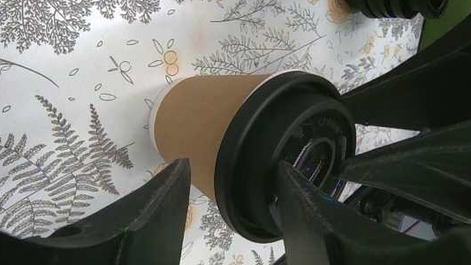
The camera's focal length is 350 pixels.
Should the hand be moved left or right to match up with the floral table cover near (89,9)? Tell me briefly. Going by the photo, left.
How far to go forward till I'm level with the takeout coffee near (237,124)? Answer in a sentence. It's 9 millimetres.
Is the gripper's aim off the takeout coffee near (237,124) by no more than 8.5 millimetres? no
